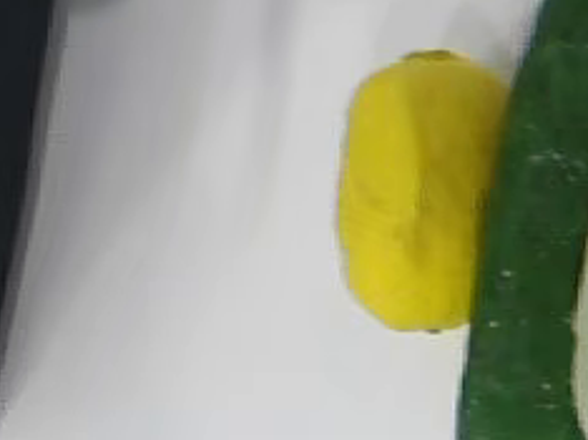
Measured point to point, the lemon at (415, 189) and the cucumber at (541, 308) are 0.042 meters apart.
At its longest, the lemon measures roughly 0.068 meters.
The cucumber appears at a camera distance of 0.270 meters.
